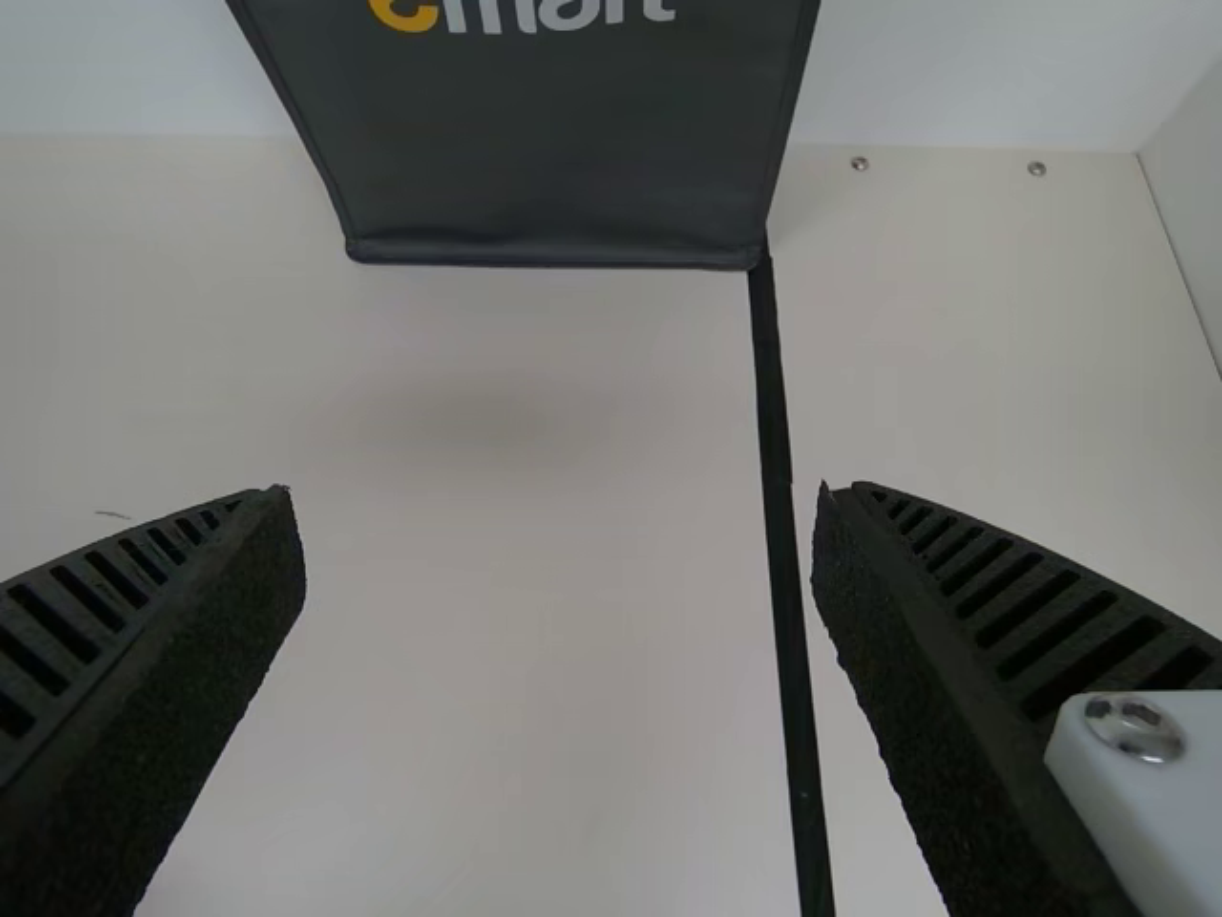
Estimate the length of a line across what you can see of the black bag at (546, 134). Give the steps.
True size ≈ 28.5 cm
Edges: (302, 134), (785, 134)
Apparent size = 785 − 302 = 483 px
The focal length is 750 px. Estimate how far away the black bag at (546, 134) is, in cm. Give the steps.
Distance = focal length × true size / apparent size = 750 × 28.5 / 483 = 44.3 cm
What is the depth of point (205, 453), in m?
0.471
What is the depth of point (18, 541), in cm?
44.6
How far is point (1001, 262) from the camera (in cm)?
54.3
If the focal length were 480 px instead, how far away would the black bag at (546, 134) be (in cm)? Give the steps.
Distance = focal length × true size / apparent size = 480 × 28.5 / 483 = 28.3 cm
